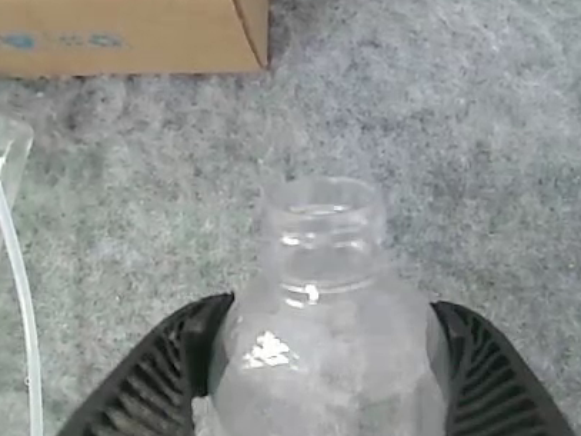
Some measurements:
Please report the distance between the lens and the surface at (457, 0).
18.9 cm
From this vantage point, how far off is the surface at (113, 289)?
19.4 cm
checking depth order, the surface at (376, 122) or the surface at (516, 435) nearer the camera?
the surface at (516, 435)
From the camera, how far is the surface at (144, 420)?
10.1 cm
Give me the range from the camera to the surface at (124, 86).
20.0 cm
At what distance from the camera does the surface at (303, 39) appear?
19.4 cm
